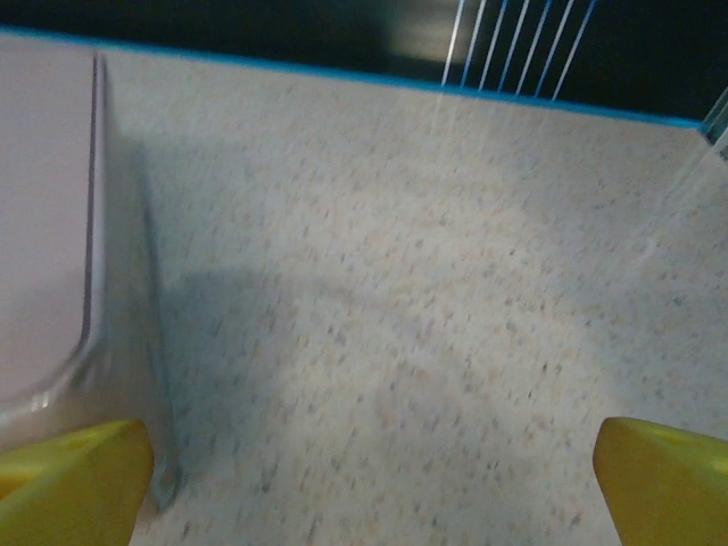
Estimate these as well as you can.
So how far away from us is the surface at (138, 31) in this picture in inches? No need to be exact. Say it as you would aloud.
=> Seventeen inches
Of the two, the surface at (32, 391) and the surface at (454, 510), which one is farther back?
=> The surface at (454, 510)
From the camera, how far is the surface at (298, 262) in inches? No need to be exact. Say it as you would aloud.
=> Nine inches
the depth at the surface at (226, 464) in inches? No need to be exact. Say it as you would aloud.
=> Six inches
I'm wondering how far the surface at (637, 521) is from the surface at (226, 464). Give it in inches. No need to be exact. Say it as you would aloud.
=> Five inches
